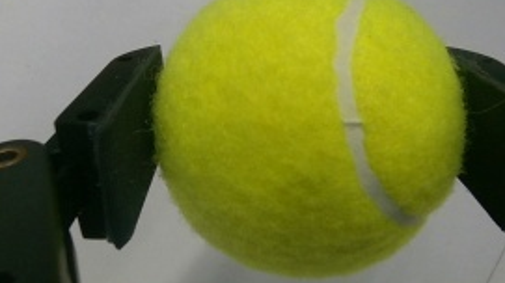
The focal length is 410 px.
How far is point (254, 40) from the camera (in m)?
0.079
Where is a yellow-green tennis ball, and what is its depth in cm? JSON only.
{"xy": [310, 121], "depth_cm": 7.5}
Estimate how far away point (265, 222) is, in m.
0.079
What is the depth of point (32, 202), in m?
0.063
